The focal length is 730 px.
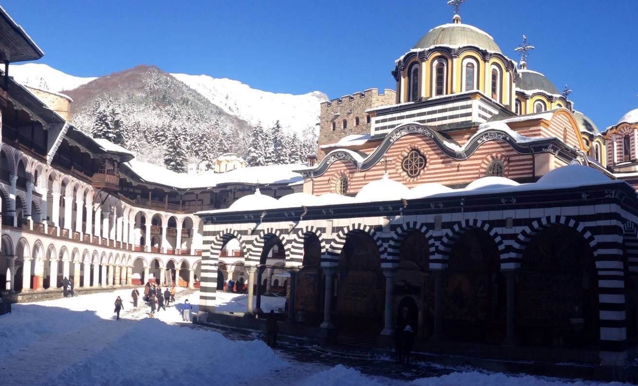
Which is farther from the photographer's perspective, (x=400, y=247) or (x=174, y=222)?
(x=174, y=222)

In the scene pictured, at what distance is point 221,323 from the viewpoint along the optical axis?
27726 mm

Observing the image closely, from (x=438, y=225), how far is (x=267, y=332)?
20.4ft

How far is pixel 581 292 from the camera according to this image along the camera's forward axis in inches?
974

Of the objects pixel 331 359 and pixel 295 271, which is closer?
pixel 331 359

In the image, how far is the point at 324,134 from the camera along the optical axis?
68.0m

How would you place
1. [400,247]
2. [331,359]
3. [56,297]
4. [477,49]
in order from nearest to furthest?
[331,359]
[400,247]
[477,49]
[56,297]

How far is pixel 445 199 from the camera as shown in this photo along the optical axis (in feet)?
74.0

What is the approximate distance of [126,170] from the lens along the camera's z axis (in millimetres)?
54050

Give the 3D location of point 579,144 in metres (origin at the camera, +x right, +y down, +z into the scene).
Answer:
(11.49, -2.17, 33.58)

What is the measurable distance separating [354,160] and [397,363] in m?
11.7

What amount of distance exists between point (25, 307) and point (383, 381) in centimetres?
1935

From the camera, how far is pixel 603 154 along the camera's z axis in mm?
42845

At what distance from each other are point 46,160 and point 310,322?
20.7m

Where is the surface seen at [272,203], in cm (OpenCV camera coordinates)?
(-176, 39, 2770)

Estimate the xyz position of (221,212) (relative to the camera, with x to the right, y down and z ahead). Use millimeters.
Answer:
(-3836, 781, 28724)

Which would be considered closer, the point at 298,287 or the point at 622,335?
the point at 622,335

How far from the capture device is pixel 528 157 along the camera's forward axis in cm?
2696

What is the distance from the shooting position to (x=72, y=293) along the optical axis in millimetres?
40086

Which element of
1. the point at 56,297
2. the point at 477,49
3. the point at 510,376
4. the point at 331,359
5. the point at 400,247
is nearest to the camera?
the point at 510,376

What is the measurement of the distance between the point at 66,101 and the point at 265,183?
1624cm

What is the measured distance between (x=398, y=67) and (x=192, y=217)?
3257 cm

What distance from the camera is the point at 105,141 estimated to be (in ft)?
171
